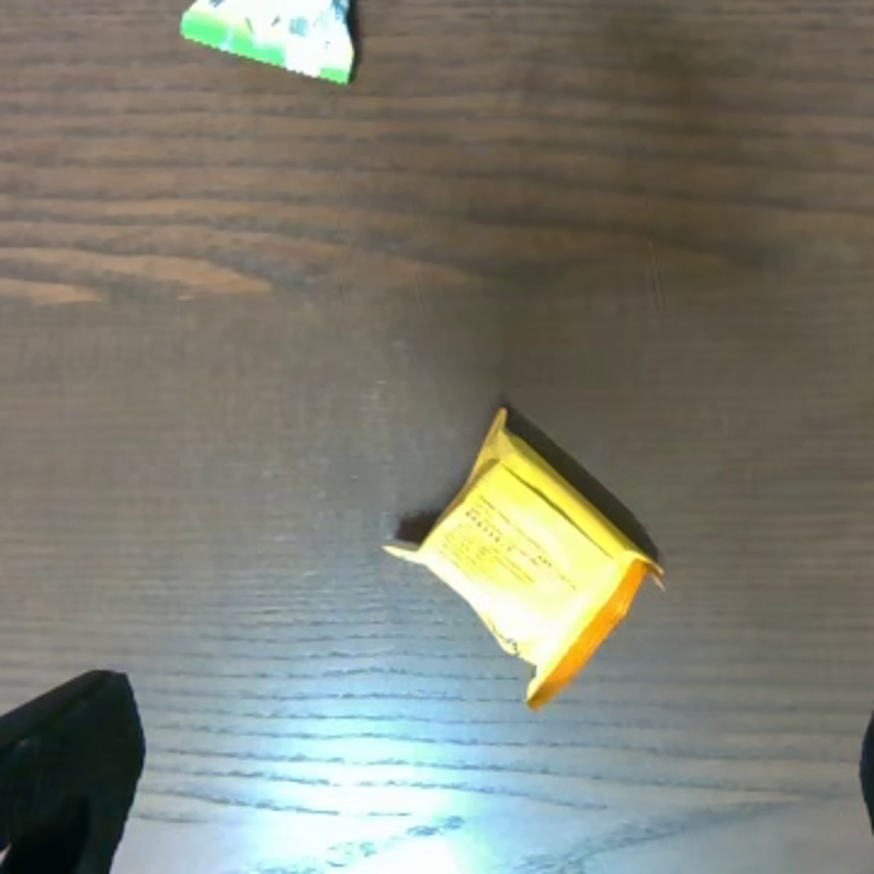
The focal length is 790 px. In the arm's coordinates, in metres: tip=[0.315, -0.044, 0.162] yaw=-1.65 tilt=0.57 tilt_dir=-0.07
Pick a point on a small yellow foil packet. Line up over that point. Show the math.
Small yellow foil packet: at (525, 549)
Spot straight below the gripper: (495, 603)
Error right in the picture ~ 0.009 m
Error up in the picture ~ 0.016 m
Picture right, in the arm's axes = (cos(yaw), sin(yaw)) = (cos(-1.65), sin(-1.65)) = (-0.079, -0.997)
Picture up, in the arm's axes = (-sin(yaw), cos(yaw)) = (0.997, -0.079)
Move = error right * picture right + error up * picture up = 0.009 * (-0.079, -0.997) + 0.016 * (0.997, -0.079) = (0.015, -0.010) m
Target = tip + move = (0.315, -0.044) + (0.015, -0.010) = (0.330, -0.054) m
Distance to move = sqrt(0.015**2 + (-0.010)**2) = 0.018 m
Lined up to begin with (within 0.02 m)? 0.018 < 0.02, so yes
